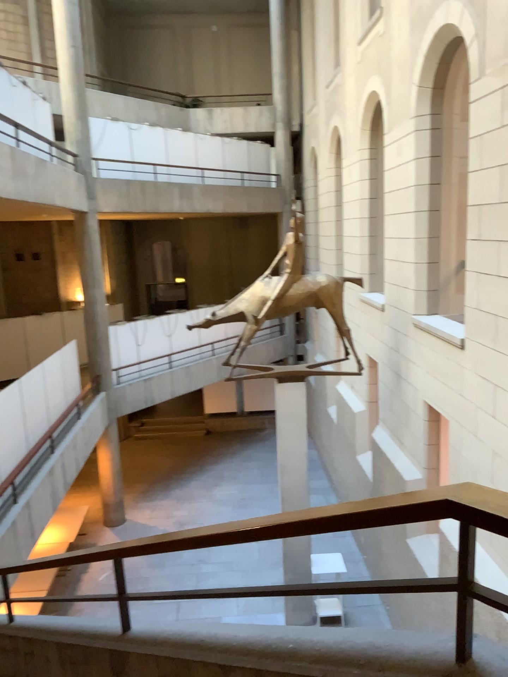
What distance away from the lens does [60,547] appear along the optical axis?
3207 mm

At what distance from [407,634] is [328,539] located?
34cm

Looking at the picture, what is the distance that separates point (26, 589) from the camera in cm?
352

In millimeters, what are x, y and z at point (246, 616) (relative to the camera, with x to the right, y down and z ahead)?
(-26, 1077, 2135)

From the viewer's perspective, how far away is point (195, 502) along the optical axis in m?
2.37

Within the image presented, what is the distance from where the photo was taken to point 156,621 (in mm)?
2752

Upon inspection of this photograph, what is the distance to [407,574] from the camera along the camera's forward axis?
1601 mm

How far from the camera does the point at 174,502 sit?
245 cm

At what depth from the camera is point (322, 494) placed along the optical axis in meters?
2.01

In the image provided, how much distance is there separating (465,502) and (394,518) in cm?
21

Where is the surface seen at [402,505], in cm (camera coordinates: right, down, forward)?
(38, 44, 142)

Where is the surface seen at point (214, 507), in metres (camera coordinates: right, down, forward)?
(-0.15, 0.71, 2.26)

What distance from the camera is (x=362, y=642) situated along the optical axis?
1613mm

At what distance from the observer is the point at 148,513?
2467 mm
